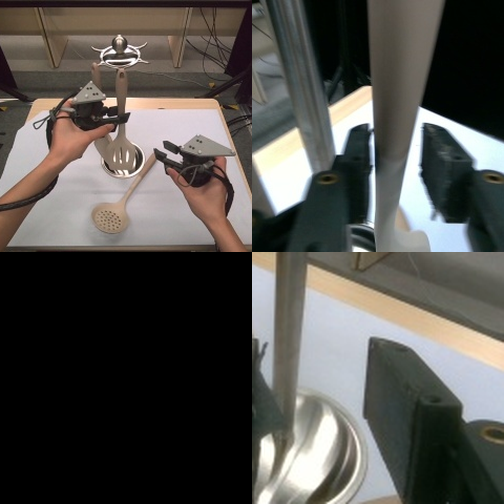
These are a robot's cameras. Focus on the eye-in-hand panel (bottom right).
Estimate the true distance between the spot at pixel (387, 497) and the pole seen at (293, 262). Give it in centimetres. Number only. 18.4
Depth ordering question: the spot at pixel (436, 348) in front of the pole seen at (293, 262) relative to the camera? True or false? false
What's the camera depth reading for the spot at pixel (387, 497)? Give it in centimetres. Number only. 30.8
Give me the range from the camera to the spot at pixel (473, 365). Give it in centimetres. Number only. 47.9
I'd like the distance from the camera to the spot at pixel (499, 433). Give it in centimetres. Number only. 7.9
